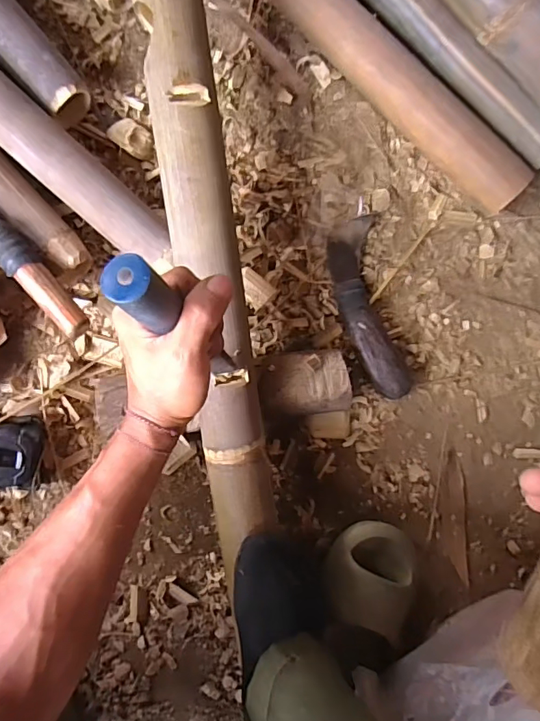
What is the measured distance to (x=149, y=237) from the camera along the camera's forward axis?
1.619 feet

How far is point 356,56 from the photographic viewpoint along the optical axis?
0.56 metres

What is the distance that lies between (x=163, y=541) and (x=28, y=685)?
0.29 m

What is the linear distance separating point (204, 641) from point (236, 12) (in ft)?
2.37

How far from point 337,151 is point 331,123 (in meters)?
0.03

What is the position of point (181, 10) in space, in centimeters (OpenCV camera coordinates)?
(-7.9, -30.4, 43.3)

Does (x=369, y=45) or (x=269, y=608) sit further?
(x=369, y=45)

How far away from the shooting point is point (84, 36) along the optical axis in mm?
551

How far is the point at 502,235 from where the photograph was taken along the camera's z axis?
619 mm

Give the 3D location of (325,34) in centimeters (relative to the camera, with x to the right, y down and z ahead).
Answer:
(5.8, -35.7, 56.0)

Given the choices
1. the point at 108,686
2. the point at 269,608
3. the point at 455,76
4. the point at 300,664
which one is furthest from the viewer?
the point at 455,76

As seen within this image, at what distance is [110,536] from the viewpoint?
11.15 inches

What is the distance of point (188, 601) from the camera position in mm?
534

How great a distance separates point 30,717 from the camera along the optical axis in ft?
0.81

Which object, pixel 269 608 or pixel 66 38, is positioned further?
pixel 66 38

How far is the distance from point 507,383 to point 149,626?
0.51m

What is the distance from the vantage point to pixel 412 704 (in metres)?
0.49

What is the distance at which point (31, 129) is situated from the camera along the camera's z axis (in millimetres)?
463

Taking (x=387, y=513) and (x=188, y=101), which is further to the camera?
(x=387, y=513)

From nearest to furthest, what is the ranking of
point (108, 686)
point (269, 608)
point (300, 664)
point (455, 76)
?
1. point (300, 664)
2. point (269, 608)
3. point (108, 686)
4. point (455, 76)

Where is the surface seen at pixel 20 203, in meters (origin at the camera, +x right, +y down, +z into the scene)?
(-0.259, -0.161, 0.482)

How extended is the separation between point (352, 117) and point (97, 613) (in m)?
0.58

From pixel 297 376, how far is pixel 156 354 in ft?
0.86
